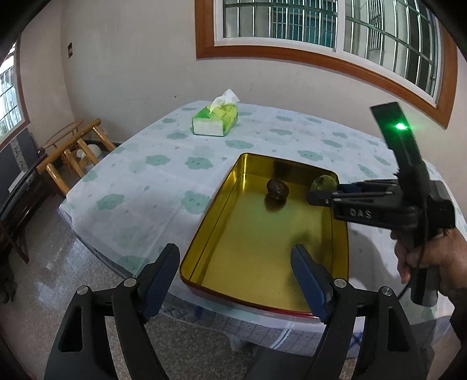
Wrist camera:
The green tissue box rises 56 millimetres from the table.
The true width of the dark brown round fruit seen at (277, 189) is 39 millimetres.
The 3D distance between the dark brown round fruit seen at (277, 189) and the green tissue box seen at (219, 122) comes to 265 millimetres.
